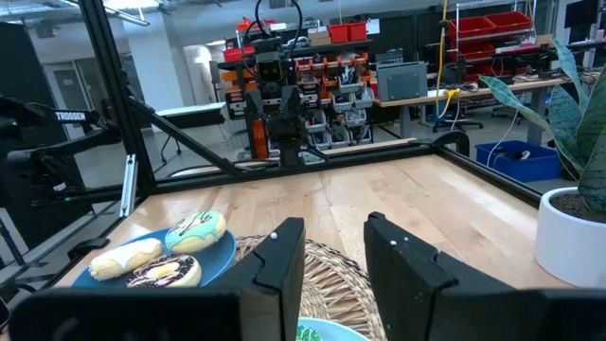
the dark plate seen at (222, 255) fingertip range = 0.325 metres
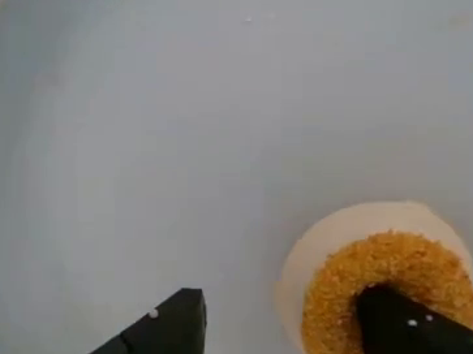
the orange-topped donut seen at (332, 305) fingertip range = 0.015 metres
